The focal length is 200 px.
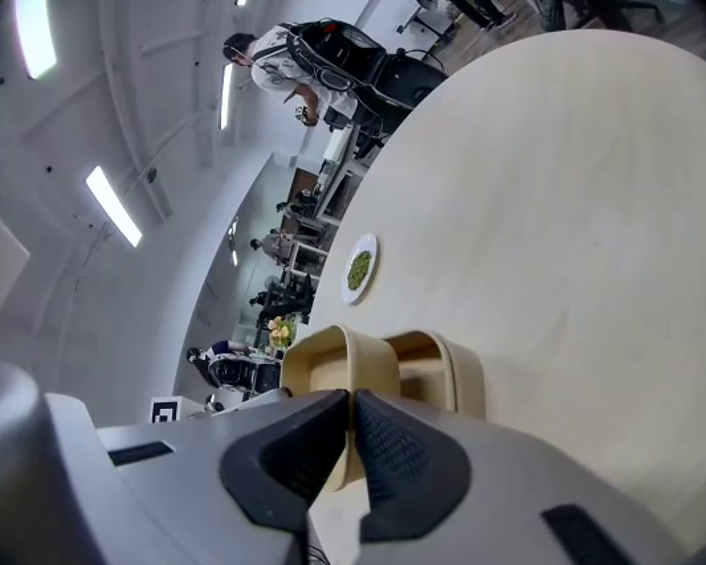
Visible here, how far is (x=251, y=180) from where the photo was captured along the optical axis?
416.9 centimetres

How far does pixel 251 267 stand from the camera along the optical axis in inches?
178.07

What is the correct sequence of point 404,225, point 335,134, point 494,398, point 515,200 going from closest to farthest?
point 494,398 → point 515,200 → point 404,225 → point 335,134

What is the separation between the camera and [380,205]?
1.453 feet

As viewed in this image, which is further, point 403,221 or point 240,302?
point 240,302

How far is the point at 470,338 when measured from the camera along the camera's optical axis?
0.153m

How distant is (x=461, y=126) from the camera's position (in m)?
0.235

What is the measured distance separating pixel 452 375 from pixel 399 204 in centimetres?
31.5

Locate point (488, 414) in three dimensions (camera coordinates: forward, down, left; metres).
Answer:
(0.115, 0.099, -0.101)

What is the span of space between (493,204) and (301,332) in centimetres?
55.8

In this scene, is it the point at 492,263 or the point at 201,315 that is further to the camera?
the point at 201,315

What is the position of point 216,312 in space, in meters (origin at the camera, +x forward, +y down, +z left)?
(3.892, 0.651, 3.007)

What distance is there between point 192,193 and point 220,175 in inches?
31.63

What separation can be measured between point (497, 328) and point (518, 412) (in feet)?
0.210

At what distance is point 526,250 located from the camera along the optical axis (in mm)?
127

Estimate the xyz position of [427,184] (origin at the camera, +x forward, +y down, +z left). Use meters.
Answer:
(0.287, -0.155, -0.116)

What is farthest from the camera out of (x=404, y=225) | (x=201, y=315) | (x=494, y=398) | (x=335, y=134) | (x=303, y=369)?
(x=201, y=315)

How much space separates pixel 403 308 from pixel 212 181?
5.198m

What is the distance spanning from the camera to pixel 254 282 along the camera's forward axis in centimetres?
448.5

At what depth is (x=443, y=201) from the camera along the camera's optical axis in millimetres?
240

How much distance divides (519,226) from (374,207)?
1.254 ft

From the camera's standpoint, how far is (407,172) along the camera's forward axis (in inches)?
14.23

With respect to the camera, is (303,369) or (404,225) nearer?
(303,369)
